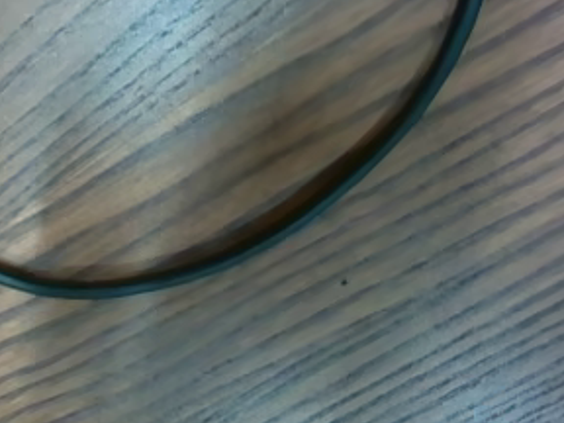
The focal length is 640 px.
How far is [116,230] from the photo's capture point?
16.2 cm

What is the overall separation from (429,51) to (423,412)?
92mm

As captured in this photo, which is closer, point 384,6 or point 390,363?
point 384,6

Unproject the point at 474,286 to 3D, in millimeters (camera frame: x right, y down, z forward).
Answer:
(46, 19, 169)

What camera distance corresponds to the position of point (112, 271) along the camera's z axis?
0.538ft

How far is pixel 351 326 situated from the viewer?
0.559 ft

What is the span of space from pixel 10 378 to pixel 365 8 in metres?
0.14

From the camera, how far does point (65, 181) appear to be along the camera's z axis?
0.16 metres

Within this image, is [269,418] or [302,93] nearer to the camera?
[302,93]

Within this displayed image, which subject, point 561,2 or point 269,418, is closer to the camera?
point 561,2

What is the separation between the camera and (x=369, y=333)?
171 millimetres

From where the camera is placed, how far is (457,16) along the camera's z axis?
0.15 m

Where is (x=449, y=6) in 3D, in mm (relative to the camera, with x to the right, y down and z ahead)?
(36, -46, 153)

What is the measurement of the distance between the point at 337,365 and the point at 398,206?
0.04 metres

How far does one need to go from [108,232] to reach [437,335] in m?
0.09

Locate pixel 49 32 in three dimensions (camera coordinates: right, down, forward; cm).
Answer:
(-5.7, -4.4, 14.9)

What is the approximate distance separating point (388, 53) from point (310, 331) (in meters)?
0.07

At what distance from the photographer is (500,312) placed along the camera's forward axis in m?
0.17

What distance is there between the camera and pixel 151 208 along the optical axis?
16.1cm

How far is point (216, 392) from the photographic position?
174 millimetres

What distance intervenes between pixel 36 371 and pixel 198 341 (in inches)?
1.88
